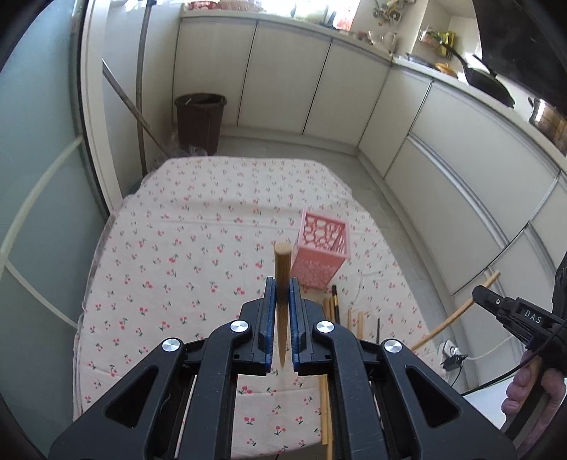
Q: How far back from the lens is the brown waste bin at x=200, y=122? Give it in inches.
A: 33.5 in.
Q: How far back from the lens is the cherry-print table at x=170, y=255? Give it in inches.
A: 13.5 in.
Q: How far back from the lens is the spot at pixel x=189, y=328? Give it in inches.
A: 10.7 in.
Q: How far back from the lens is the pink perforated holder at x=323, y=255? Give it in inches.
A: 11.9 in.
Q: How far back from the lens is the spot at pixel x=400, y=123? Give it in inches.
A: 37.2 in.
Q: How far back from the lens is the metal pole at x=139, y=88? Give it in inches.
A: 16.9 in.
